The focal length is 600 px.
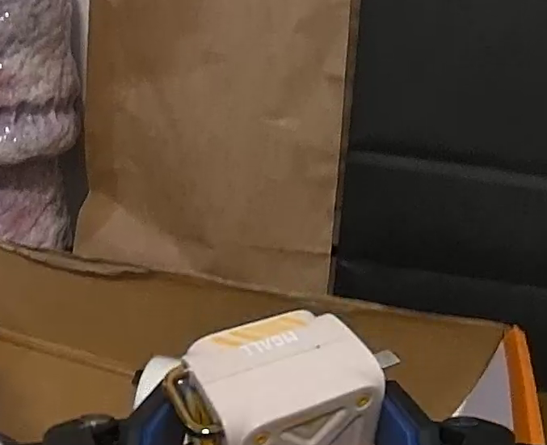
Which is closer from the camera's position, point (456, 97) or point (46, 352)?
point (456, 97)

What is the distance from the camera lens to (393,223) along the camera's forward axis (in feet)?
1.106

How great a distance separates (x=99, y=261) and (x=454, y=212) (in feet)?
0.649

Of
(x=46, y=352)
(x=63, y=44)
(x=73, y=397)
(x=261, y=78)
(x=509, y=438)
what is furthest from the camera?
(x=63, y=44)

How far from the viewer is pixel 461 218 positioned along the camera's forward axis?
32.6 cm

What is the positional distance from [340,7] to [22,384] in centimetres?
30.0

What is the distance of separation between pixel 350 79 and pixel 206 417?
300 millimetres

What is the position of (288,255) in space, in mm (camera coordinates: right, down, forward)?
(10, 21, 395)

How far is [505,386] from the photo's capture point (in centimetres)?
22.9

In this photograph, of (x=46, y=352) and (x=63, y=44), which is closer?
(x=46, y=352)

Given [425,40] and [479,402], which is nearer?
[479,402]

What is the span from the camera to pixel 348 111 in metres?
0.383

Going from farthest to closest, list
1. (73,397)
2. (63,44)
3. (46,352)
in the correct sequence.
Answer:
(63,44)
(46,352)
(73,397)

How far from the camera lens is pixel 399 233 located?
0.338 metres

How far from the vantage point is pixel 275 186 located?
1.277ft

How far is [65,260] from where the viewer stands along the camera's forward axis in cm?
32.2

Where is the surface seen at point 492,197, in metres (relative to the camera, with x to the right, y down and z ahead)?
(0.121, -0.014, 0.318)

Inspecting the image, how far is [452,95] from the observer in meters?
0.312

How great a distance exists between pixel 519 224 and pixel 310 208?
0.134m

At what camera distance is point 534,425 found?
18.6cm

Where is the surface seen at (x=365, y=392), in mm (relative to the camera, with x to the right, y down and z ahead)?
(19, 36, 122)

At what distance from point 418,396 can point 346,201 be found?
11.8 centimetres

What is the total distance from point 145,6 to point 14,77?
4.21 inches
